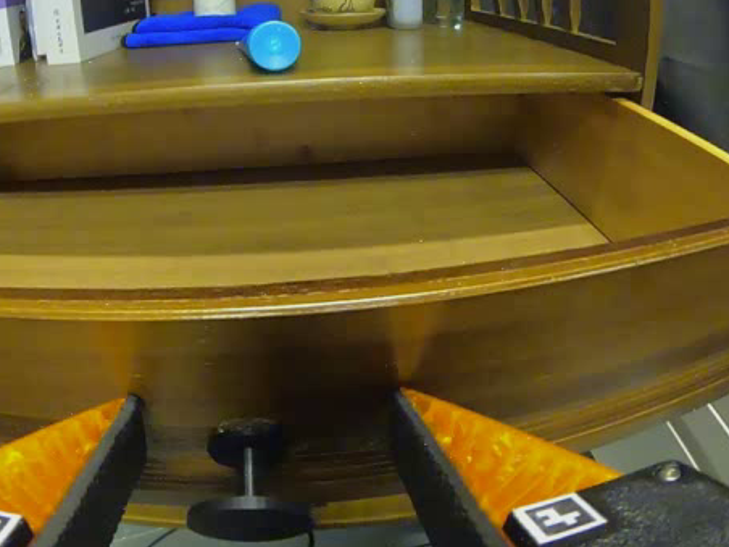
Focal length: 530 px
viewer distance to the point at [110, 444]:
11.0 cm
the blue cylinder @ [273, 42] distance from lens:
27.2 cm
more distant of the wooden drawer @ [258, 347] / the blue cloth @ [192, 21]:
The blue cloth
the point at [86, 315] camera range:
11.9 cm
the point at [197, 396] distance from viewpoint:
13.9 cm
